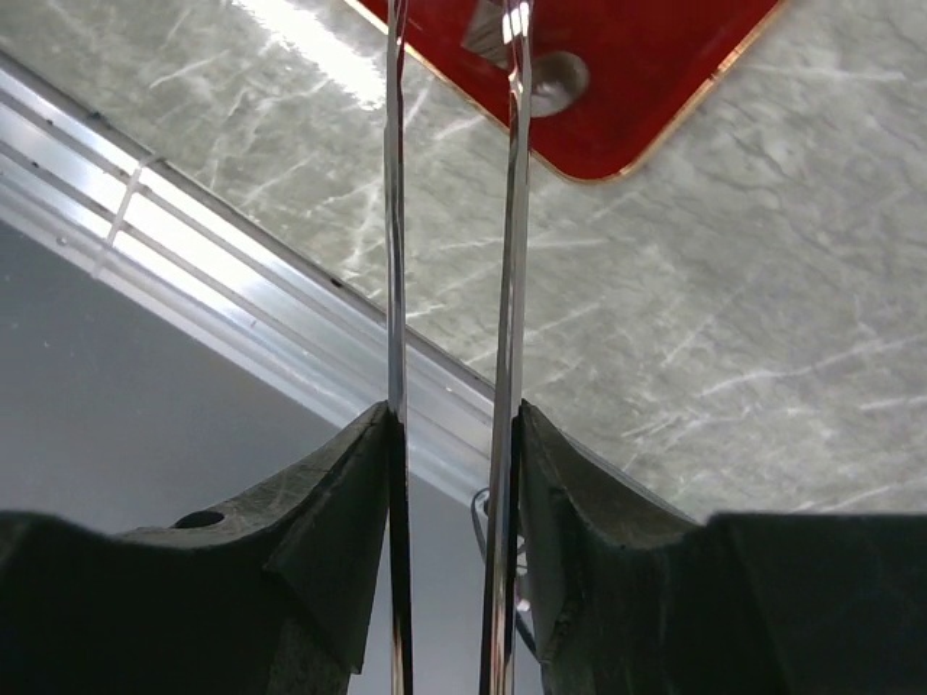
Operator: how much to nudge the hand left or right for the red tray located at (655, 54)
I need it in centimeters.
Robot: right 9.0
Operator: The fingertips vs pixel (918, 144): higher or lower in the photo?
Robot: lower
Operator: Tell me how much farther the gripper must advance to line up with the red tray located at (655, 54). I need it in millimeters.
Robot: 197
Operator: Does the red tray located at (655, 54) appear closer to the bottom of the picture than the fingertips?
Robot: no
